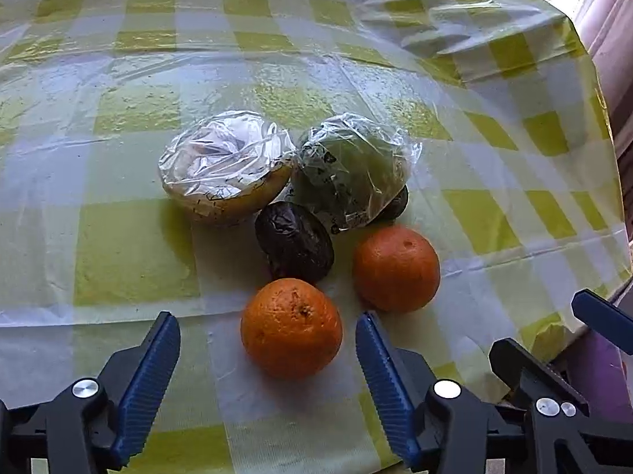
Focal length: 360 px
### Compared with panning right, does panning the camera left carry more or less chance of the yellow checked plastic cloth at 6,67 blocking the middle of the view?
more

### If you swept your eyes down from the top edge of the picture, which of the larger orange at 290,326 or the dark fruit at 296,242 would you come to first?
the dark fruit

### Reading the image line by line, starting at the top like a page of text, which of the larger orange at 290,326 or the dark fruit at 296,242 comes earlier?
the dark fruit

